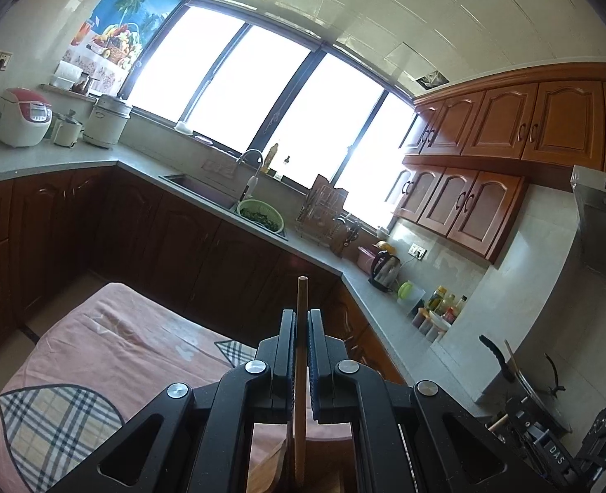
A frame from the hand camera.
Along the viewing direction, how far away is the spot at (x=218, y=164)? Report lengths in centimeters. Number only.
170.3

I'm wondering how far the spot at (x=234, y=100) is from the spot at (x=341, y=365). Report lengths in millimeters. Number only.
2081

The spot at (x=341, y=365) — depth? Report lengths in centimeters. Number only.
8.3

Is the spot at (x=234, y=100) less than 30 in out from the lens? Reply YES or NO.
NO

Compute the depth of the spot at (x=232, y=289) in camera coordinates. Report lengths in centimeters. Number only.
138.6

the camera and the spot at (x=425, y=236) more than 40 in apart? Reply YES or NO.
YES

